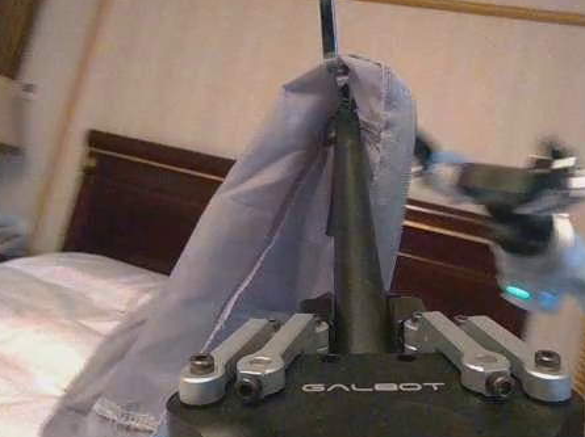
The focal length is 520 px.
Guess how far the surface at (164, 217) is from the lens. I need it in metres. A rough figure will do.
2.2 m

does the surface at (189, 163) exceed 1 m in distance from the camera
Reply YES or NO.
YES

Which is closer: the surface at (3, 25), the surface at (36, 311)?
The surface at (36, 311)

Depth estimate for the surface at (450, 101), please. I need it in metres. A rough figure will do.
1.9 m

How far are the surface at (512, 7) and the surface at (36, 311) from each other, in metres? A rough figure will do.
1.9 m

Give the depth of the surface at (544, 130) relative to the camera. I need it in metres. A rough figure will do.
1.8 m

